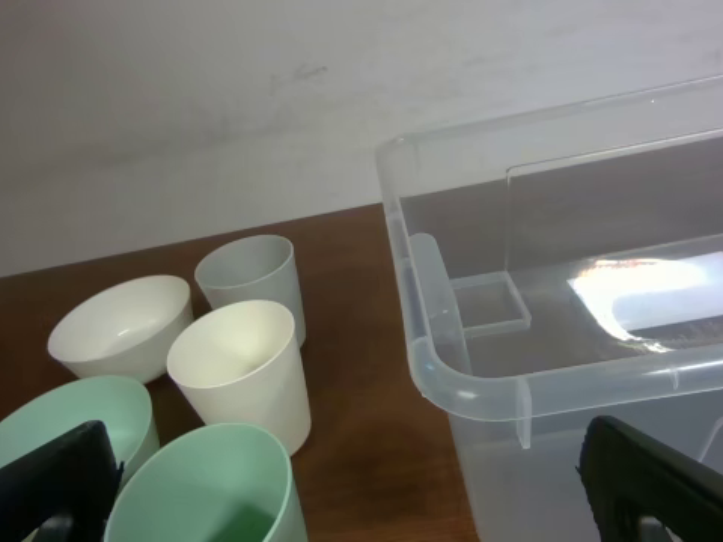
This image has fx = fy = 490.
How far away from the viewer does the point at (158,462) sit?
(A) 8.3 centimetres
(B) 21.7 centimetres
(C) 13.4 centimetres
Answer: (B) 21.7 centimetres
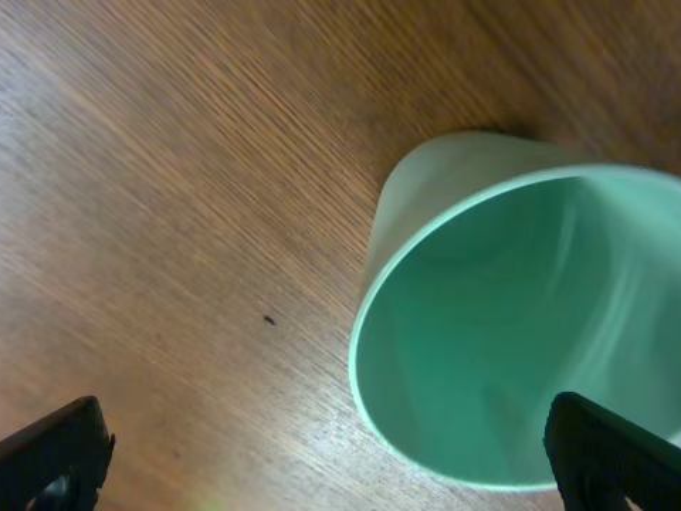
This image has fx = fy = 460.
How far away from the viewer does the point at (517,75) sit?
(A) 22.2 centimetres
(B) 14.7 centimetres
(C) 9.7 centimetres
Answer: (B) 14.7 centimetres
